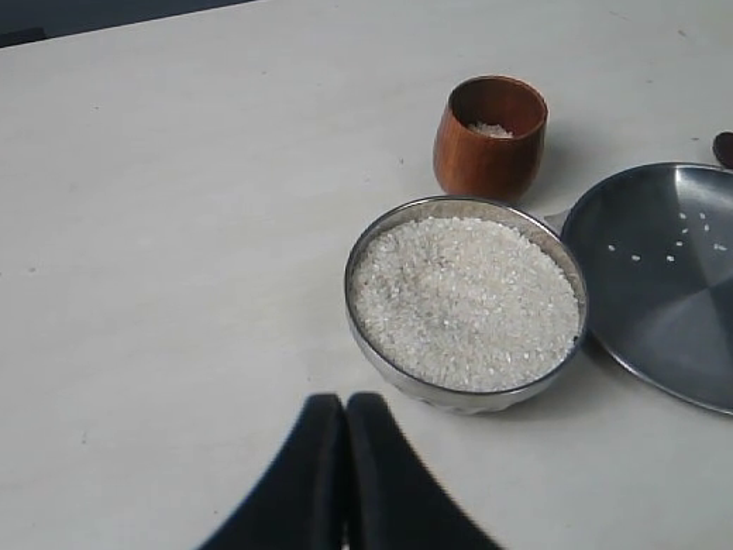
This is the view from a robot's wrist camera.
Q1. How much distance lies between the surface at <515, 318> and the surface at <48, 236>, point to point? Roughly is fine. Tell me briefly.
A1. Estimated: 33 centimetres.

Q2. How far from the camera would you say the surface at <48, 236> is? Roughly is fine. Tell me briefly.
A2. It's roughly 49 centimetres from the lens.

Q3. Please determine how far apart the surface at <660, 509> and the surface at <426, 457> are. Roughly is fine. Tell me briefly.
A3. ~13 centimetres

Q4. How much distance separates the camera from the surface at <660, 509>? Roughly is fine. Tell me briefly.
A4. Close to 39 centimetres.

